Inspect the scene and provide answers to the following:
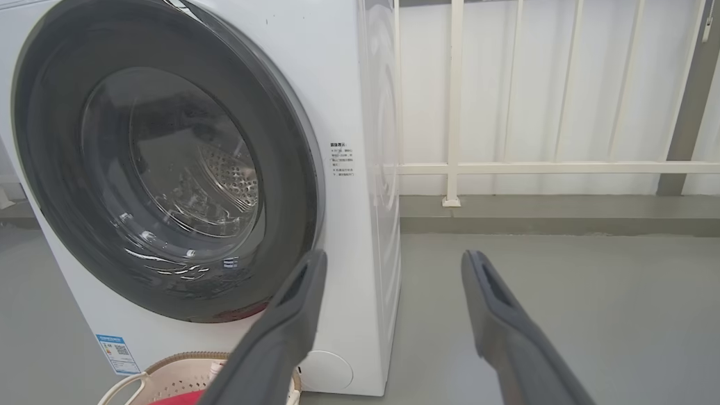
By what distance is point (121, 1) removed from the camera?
0.379 meters

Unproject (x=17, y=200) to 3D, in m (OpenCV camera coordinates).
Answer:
(-1.554, -0.009, 1.588)

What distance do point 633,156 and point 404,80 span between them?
0.826 meters

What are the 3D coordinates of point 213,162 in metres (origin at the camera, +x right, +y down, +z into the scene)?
(-0.206, -0.057, 0.499)

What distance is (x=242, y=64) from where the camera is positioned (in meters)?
0.377

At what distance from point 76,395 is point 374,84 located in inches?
32.57

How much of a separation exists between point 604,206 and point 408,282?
758mm

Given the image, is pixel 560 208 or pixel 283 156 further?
pixel 560 208

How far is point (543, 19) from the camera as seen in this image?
984 millimetres

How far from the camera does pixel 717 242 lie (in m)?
0.938

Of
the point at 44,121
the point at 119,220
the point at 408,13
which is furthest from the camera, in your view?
the point at 408,13

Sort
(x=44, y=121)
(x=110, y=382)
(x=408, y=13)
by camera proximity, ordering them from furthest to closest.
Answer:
(x=408, y=13), (x=110, y=382), (x=44, y=121)

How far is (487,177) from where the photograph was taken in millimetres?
1224

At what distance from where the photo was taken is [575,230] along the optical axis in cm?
106.6

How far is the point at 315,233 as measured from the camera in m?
0.442

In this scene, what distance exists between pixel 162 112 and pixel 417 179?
836 mm

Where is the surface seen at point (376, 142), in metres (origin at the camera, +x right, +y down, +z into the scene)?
(0.026, -0.088, 0.496)

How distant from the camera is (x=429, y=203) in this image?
1.156 metres

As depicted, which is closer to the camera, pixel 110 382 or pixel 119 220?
pixel 119 220

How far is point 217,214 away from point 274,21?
293mm

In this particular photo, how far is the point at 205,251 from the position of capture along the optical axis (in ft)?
1.826

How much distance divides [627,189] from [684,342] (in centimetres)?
69.7
